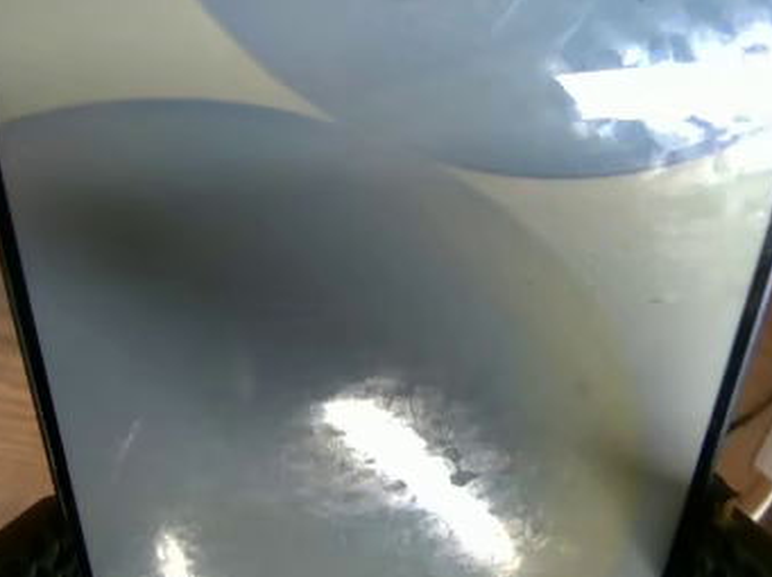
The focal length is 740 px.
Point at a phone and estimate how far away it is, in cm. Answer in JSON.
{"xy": [399, 132], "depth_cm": 6.6}
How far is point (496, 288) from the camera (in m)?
0.073
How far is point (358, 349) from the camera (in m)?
0.076
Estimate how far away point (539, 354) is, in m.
0.076
